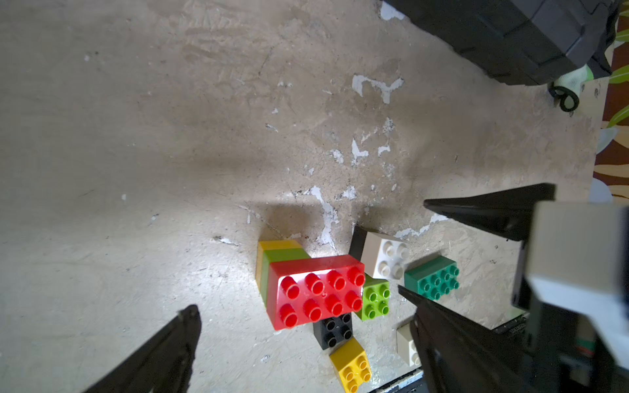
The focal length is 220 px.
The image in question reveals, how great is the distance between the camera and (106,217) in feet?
0.450

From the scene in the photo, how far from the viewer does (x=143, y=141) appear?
0.460ft

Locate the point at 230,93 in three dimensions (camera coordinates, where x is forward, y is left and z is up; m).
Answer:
(0.157, 0.059, 0.066)

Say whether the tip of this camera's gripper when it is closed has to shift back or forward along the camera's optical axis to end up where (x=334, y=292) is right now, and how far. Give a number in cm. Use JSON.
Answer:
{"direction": "forward", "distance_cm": 4.9}

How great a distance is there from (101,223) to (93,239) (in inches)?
0.40

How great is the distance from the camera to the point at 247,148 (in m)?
0.166

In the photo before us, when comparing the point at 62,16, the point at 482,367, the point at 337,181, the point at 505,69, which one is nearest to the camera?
the point at 482,367

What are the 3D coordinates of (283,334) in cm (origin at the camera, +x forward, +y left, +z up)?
(19.8, 2.6, -11.9)

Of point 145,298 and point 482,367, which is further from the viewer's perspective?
point 145,298

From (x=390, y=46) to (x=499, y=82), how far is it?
181 mm

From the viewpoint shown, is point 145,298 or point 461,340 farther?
point 145,298

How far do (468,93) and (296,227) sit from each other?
25.2 centimetres

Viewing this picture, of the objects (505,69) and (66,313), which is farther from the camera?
(505,69)

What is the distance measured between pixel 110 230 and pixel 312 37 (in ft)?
0.631

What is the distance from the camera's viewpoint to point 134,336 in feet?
0.496

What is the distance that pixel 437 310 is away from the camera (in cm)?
8.7

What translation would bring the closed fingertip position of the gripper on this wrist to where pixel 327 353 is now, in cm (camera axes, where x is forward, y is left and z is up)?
(12.6, -1.5, -10.1)

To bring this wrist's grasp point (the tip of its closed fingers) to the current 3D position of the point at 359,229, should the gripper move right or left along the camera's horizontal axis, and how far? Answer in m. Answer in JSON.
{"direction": "right", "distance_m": 0.045}

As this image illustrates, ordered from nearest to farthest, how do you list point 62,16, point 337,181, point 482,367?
1. point 482,367
2. point 62,16
3. point 337,181

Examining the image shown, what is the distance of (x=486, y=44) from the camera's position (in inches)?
8.04

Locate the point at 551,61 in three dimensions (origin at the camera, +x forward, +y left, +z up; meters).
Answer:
(0.214, -0.233, 0.120)

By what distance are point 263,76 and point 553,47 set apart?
26.4cm

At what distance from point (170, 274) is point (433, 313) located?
0.537 ft

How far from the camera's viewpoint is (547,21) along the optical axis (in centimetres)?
18.1

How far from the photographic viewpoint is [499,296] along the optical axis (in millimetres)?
347

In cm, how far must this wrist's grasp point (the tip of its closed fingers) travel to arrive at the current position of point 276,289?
3.9

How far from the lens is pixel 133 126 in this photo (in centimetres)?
13.7
